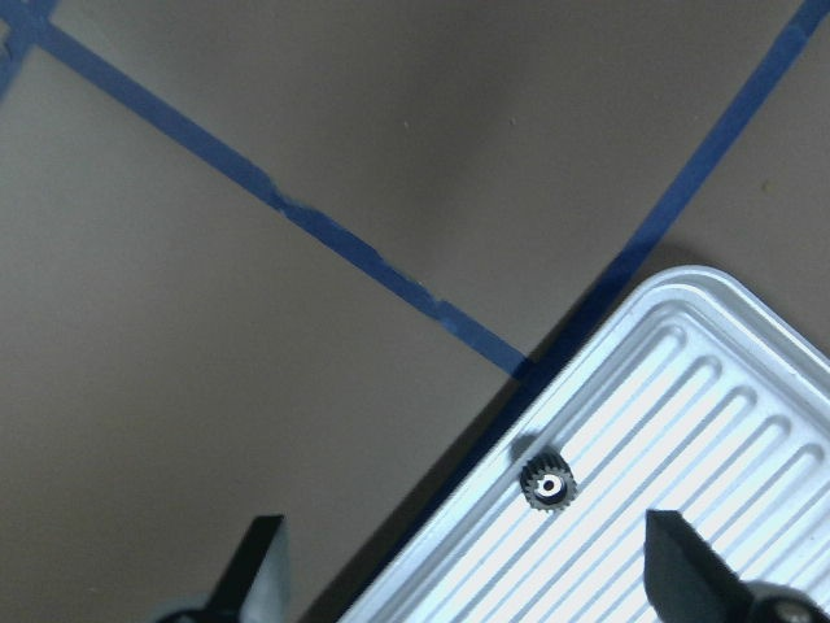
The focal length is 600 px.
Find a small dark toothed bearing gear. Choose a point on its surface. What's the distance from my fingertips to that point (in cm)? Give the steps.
Where the fingertips would meet: at (461, 528), depth ~ 16.0 cm
Small dark toothed bearing gear: at (549, 486), depth ~ 24.2 cm
Forward = object depth - fingertip depth = 24.2 - 16.0 = 8.2 cm
Right of the fingertips ~ 4.1 cm
Down from the fingertips ~ 1.2 cm
Distance = sqrt(forward**2 + right**2 + down**2) = sqrt(8.2**2 + 4.1**2 + 1.2**2) = 9.2 cm
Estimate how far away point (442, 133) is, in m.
0.230
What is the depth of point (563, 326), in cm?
24.2
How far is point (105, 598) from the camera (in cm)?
26.8
